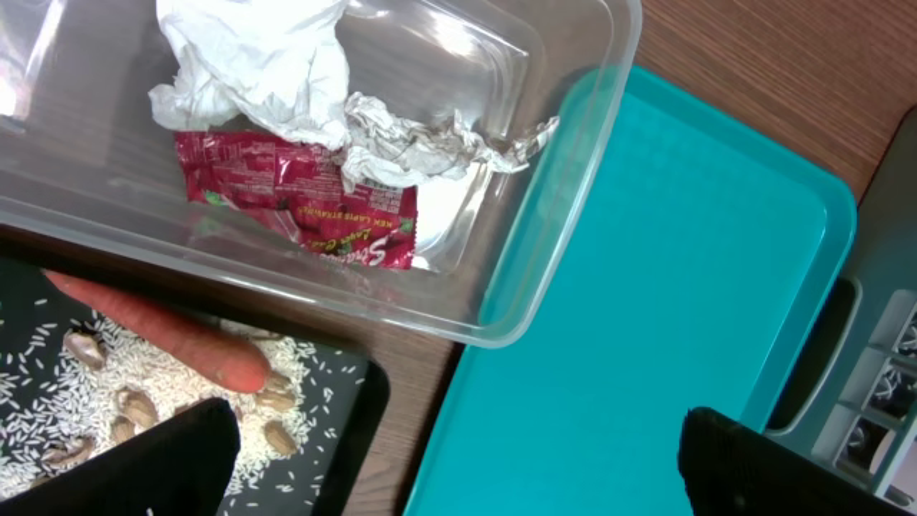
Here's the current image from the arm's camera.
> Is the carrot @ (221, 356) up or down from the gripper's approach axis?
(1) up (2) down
2
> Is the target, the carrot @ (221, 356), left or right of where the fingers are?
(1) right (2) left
2
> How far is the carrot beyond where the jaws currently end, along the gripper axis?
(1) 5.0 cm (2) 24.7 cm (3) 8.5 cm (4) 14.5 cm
4
